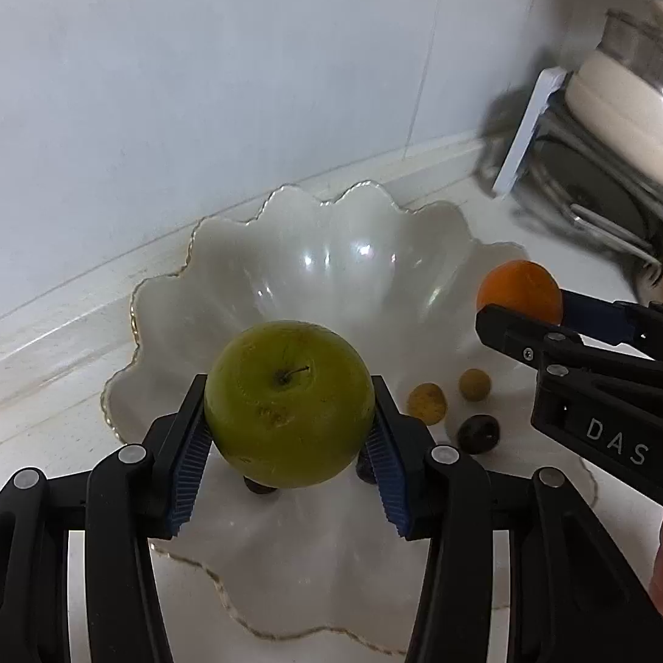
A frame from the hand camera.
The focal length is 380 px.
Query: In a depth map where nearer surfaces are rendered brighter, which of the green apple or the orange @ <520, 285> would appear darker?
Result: the orange
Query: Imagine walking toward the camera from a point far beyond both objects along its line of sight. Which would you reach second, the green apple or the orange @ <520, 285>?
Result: the green apple
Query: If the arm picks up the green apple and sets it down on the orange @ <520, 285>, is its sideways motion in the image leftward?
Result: no
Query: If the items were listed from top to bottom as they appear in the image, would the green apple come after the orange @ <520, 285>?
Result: yes
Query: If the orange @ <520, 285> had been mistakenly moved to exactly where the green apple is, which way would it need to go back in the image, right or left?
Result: right
